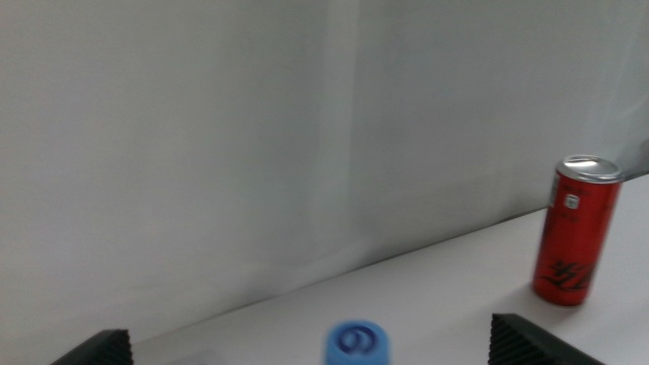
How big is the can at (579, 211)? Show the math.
True size ≈ 14.0 cm
Endpoints: (557, 303), (593, 156)
Apparent size = sqrt((593 - 557)^2 + (303 - 156)^2) = 151 px
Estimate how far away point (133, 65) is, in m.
0.317
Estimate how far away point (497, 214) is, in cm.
60.6
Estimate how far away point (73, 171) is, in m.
0.333
